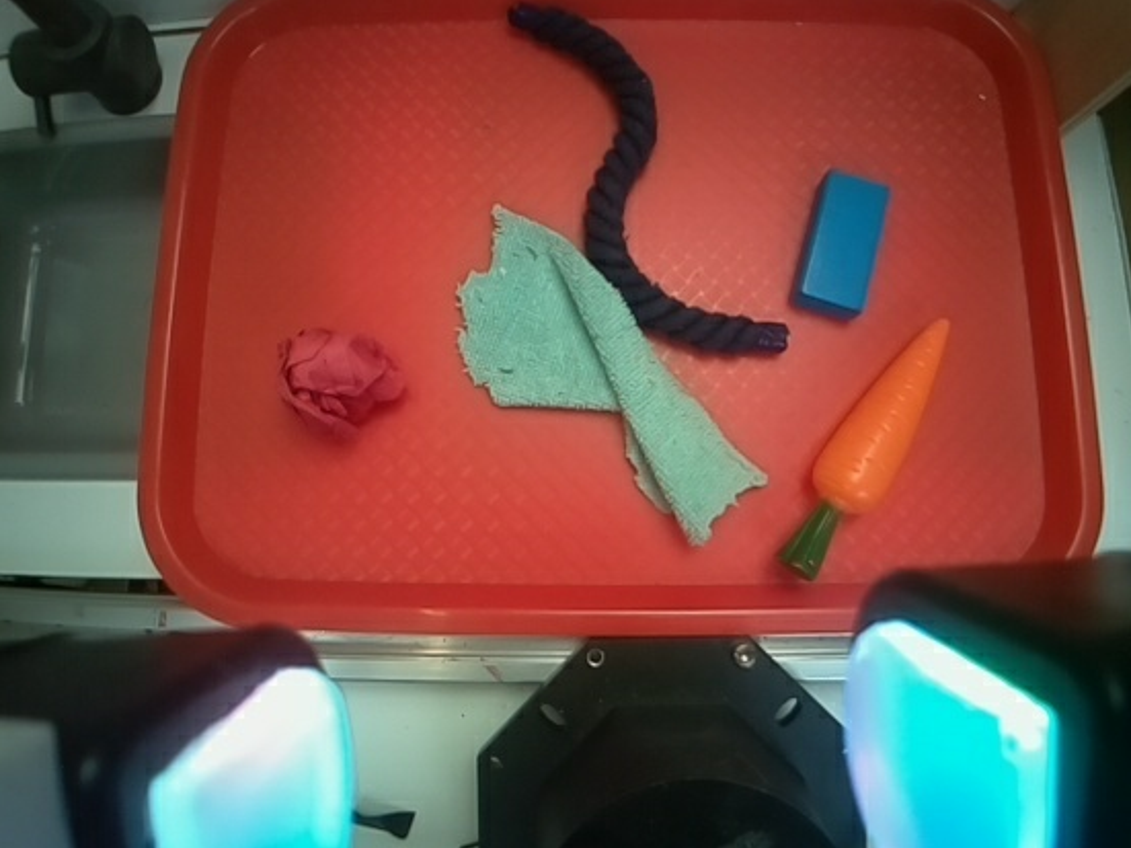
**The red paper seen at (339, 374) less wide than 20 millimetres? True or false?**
False.

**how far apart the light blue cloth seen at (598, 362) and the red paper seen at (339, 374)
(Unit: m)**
0.104 metres.

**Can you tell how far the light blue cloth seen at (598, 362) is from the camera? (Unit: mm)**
288 millimetres.

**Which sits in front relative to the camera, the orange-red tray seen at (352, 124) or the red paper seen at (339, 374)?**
The red paper.

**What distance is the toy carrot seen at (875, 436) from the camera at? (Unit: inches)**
10.9 inches.

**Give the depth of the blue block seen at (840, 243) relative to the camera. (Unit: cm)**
29.0 centimetres.

